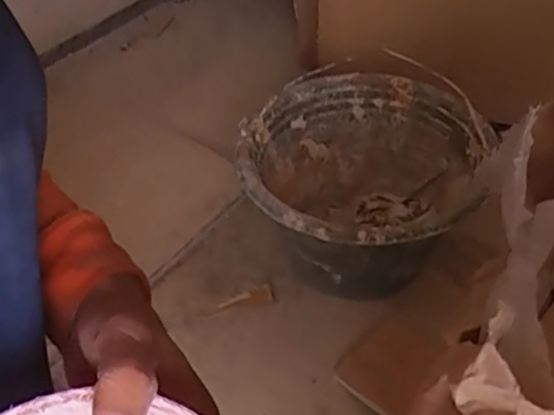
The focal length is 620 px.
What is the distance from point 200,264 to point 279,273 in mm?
94

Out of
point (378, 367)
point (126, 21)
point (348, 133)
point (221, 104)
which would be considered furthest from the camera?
point (126, 21)

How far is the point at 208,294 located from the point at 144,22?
69.8cm

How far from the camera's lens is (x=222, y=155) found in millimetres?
850

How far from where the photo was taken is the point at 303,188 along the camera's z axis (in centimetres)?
74.7

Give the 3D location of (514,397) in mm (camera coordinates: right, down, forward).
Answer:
(60, 48, 159)

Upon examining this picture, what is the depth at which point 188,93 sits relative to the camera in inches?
40.87

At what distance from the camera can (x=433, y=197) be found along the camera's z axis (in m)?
0.689

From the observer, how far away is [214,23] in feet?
3.910

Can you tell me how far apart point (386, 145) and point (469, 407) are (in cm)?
58.5

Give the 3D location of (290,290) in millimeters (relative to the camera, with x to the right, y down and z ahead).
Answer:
(15, 94, 699)

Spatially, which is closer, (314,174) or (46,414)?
(46,414)

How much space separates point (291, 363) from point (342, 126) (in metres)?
0.285

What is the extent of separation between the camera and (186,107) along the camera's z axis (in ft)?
3.229

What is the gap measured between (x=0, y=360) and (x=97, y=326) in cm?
9.2

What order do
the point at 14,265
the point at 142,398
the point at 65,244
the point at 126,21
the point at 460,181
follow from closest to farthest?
the point at 142,398 → the point at 14,265 → the point at 65,244 → the point at 460,181 → the point at 126,21

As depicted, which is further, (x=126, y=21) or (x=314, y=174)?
(x=126, y=21)

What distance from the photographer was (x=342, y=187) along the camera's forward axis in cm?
76.8

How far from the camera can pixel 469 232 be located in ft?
2.330

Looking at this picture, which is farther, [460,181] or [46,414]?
[460,181]

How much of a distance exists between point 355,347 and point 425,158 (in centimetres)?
23.6

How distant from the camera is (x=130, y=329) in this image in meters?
0.265

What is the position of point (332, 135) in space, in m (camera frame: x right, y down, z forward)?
(0.066, -0.087, 0.747)
